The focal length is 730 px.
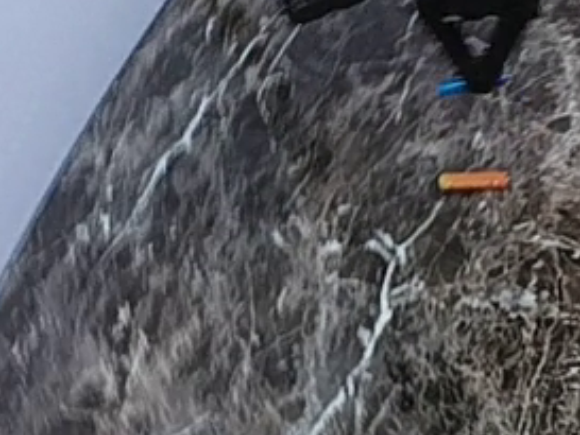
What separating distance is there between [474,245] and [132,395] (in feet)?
0.79

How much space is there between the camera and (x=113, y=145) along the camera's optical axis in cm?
67.4

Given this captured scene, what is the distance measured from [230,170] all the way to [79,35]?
310 millimetres

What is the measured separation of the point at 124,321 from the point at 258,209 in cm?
12.6

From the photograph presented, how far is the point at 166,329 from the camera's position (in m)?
0.49

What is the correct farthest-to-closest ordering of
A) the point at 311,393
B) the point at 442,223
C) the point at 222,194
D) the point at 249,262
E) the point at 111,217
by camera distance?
1. the point at 111,217
2. the point at 222,194
3. the point at 249,262
4. the point at 442,223
5. the point at 311,393

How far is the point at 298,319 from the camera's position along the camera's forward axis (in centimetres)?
44.5

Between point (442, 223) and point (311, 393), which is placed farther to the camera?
point (442, 223)

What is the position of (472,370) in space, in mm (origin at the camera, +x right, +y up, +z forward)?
(96, -81, 371)

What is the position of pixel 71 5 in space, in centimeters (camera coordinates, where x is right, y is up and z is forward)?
(-23.8, 22.9, 74.4)

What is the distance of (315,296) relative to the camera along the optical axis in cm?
45.0

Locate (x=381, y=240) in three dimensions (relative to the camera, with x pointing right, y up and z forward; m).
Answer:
(0.057, -0.015, 0.455)

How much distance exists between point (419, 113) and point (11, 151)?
1.314 ft

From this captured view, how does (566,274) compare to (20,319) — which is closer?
(566,274)

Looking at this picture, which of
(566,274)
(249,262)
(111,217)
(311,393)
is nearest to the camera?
(566,274)

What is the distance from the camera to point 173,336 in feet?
1.59

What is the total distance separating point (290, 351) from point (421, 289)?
0.286ft

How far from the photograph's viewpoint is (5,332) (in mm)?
576

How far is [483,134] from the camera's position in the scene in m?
0.47

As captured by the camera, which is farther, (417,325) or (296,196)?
(296,196)

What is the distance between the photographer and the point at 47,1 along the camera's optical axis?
2.349 feet

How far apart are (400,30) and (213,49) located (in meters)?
0.20

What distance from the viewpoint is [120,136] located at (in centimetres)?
67.7
